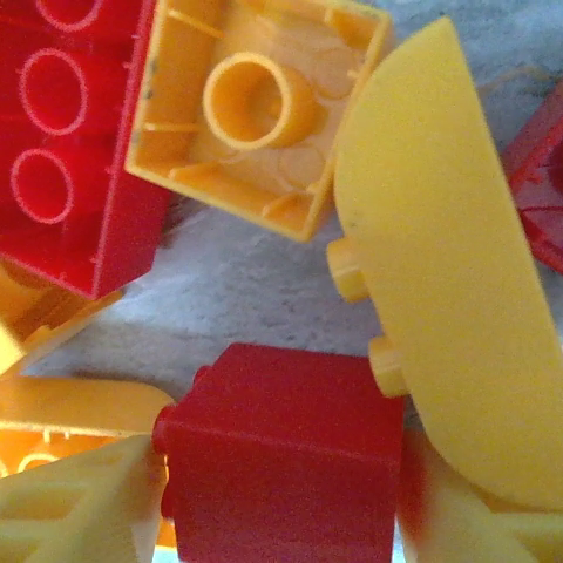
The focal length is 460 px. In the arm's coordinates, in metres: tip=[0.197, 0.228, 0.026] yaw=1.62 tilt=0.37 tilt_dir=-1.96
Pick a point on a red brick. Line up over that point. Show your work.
Red brick: pixel (272, 434)
Where the gripper would land: (278, 455)
Error right in the image ≈ 0.005 m
Error up in the image ≈ 0.018 m
Image right, in the arm's axes = (cos(yaw), sin(yaw)) = (cos(1.62), sin(1.62)) = (-0.049, 0.999)
Image up, in the arm's axes = (-sin(yaw), cos(yaw)) = (-0.999, -0.049)
Move = error right · image right + error up · image up = 0.005 · (-0.049, 0.999) + 0.018 · (-0.999, -0.049) = (-0.018, 0.004) m
New position = tip + move = (0.197, 0.228) + (-0.018, 0.004) = (0.179, 0.232) m
Length of the move = √((-0.018)² + 0.004²) = 0.018 m
Lined up before moving (within 0.02 m)? 0.018 < 0.02, so yes
